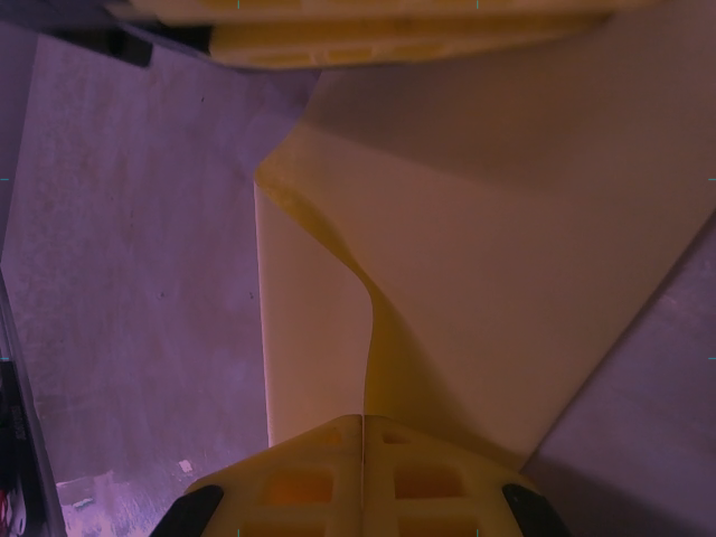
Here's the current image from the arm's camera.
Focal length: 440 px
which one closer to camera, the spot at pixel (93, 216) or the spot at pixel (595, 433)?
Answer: the spot at pixel (595, 433)
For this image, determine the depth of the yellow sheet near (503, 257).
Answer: roughly 8.2 cm
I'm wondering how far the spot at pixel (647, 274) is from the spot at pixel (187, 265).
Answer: roughly 15.5 cm
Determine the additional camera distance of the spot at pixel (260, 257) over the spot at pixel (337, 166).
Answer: roughly 2.1 cm
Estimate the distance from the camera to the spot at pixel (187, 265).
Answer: roughly 17.3 cm
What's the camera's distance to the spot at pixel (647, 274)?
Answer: roughly 6.6 cm
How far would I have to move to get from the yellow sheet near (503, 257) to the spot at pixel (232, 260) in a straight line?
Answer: roughly 9.8 cm
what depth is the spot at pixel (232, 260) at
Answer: roughly 15.0 cm
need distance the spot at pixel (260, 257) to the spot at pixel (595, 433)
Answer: roughly 10.0 cm
